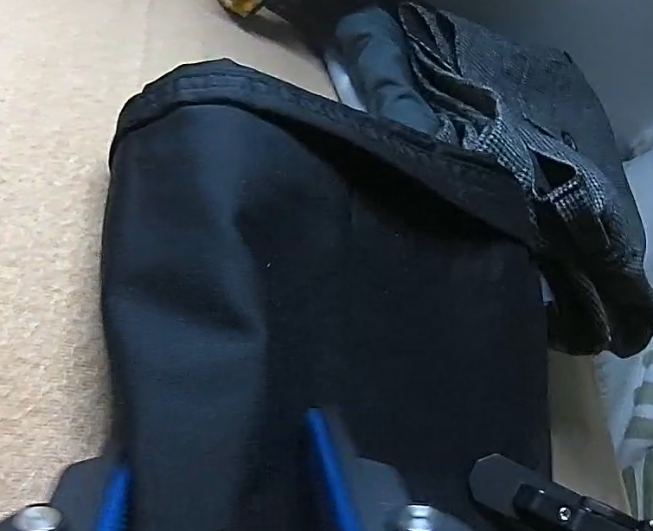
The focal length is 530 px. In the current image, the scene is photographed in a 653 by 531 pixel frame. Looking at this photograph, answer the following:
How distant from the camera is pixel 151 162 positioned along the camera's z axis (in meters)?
0.116

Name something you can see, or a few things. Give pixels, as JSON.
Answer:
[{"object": "black pants", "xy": [326, 295]}]

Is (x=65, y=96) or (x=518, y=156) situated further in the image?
(x=518, y=156)

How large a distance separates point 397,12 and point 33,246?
0.909 feet

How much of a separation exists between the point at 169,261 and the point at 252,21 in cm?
21.8

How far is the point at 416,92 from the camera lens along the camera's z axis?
26.3 cm

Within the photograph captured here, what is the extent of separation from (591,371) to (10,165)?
57.2cm

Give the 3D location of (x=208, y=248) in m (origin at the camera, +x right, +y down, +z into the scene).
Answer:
(-0.024, -0.004, 0.109)

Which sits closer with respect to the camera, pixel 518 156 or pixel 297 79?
pixel 518 156

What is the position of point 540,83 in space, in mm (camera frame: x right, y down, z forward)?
(155, -127, 343)

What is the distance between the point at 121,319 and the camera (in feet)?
0.333

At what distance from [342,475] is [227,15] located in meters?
0.247

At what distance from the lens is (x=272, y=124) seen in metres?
0.131

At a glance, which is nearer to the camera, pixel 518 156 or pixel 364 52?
pixel 518 156

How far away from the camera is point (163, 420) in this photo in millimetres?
95

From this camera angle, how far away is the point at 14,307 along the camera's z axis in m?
0.105

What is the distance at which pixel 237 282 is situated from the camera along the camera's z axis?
109 millimetres

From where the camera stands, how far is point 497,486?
0.156 metres
